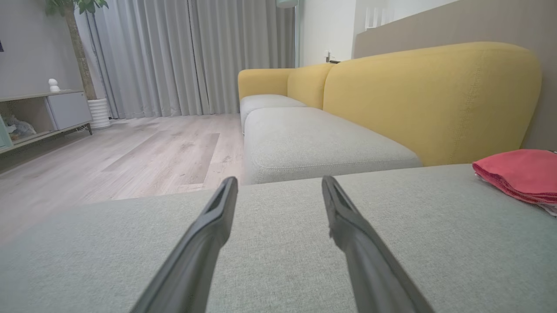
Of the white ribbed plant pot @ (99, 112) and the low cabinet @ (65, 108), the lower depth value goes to the low cabinet.
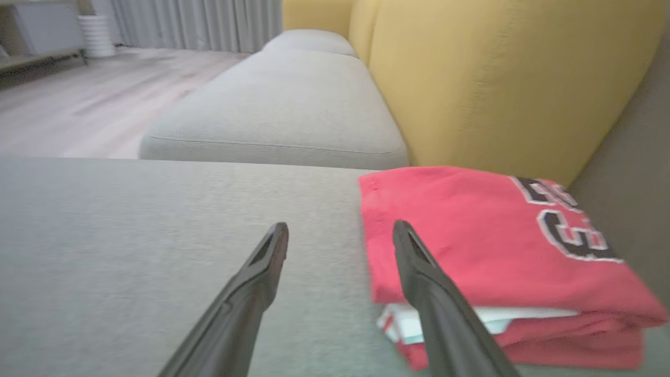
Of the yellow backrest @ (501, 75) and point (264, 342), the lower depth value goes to point (264, 342).
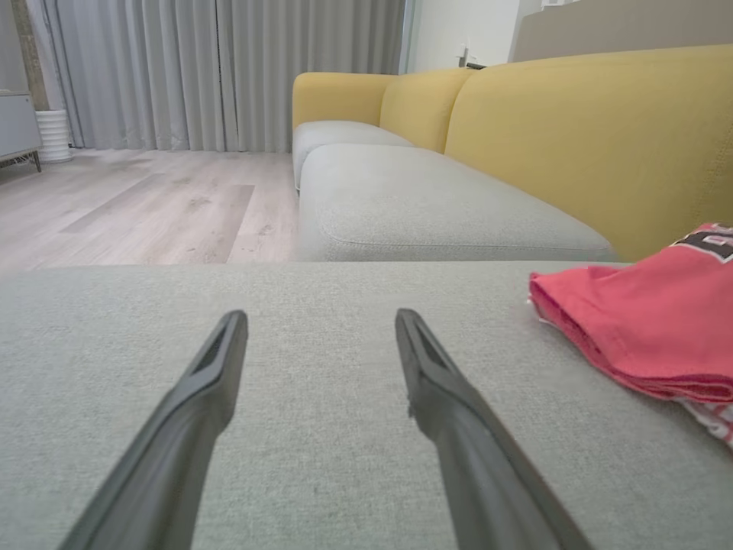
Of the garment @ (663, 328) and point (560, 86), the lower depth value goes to the garment @ (663, 328).
